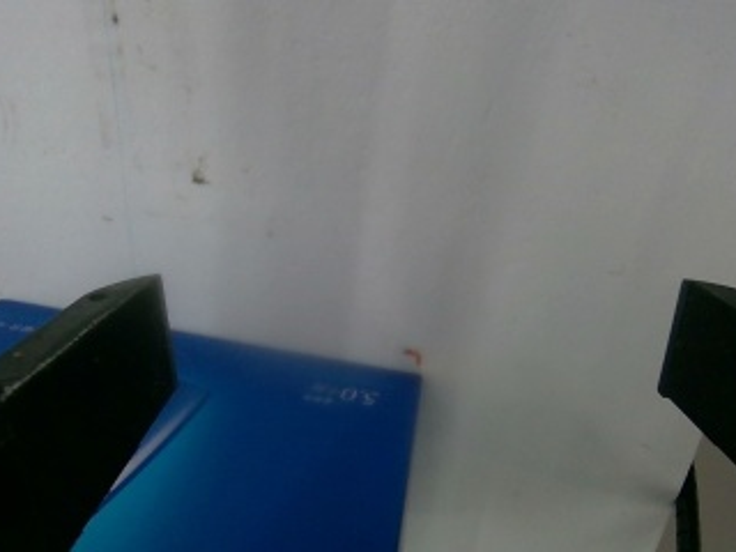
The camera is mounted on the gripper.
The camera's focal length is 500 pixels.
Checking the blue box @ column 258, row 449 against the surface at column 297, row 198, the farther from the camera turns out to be the surface at column 297, row 198.
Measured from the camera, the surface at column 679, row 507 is 0.261 metres away.
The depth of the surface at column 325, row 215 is 0.234 metres.
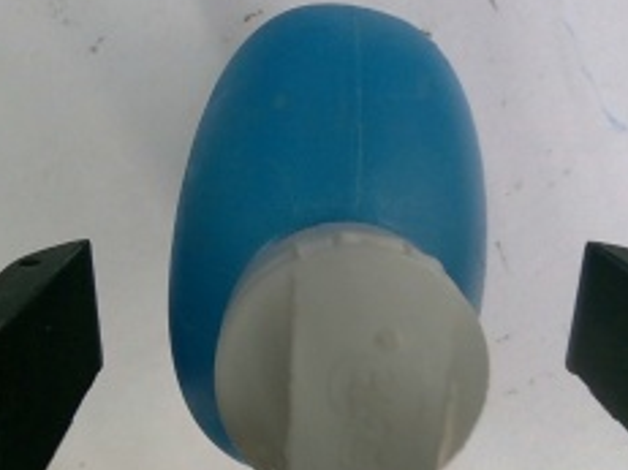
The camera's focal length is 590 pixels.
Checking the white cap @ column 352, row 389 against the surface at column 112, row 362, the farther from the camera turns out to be the surface at column 112, row 362.
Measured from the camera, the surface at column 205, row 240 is 0.091 metres away.
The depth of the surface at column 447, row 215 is 0.086 metres.
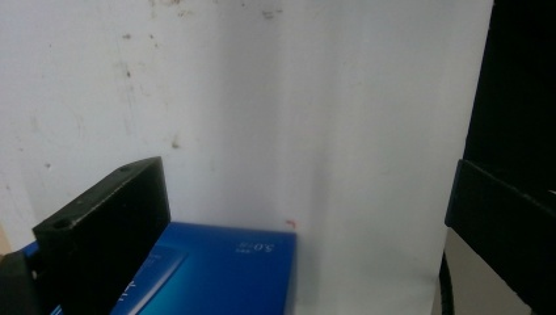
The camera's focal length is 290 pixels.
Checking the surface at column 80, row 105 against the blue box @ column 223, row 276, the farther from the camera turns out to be the surface at column 80, row 105.
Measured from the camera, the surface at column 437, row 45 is 0.214 metres away.
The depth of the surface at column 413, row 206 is 0.259 metres.
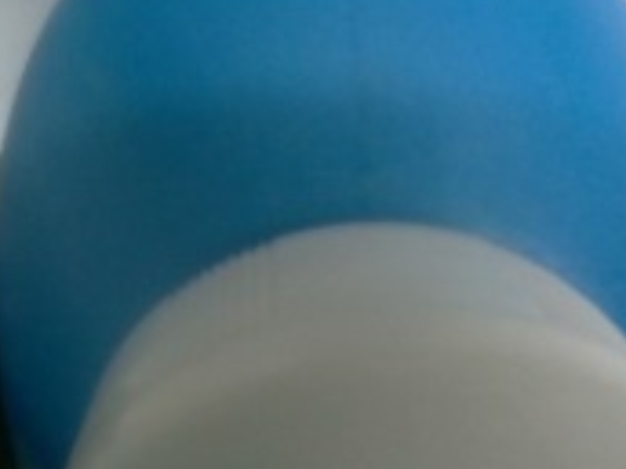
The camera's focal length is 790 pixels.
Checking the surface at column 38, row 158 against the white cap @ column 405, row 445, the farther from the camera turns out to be the surface at column 38, row 158.
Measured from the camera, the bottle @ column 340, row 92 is 0.079 metres away.
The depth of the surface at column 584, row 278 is 0.084 metres.
